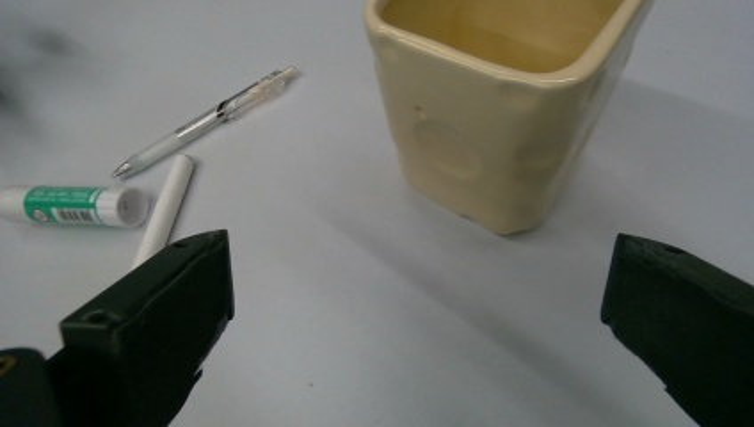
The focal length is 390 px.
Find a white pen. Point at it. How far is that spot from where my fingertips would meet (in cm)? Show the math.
Where the fingertips would meet: pixel (407, 236), depth ≈ 11.2 cm
White pen: pixel (262, 91), depth ≈ 27.5 cm
Ahead = object depth - fingertip depth = 27.5 - 11.2 = 16.3 cm
Right of the fingertips ≈ -9.0 cm
Down from the fingertips ≈ -9.3 cm
Total distance = sqrt(ahead^2 + right^2 + down^2) = sqrt(16.3^2 + (-9.0)^2 + (-9.3)^2) = 20.8 cm
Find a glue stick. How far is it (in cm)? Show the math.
Location: (114, 207)
Opposite edges: (73, 224), (74, 188)
Span in pixels = sqrt((74 - 73)^2 + (224 - 188)^2) = 36 px
Actual span ≈ 2.3 cm
Depth = focal length * actual span / span in pixels = 390 * 2.3 / 36 = 24.9 cm
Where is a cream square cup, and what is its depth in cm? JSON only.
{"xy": [500, 68], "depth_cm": 10.9}
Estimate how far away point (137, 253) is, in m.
0.233
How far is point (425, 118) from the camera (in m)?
0.147
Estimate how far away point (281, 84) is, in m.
0.278
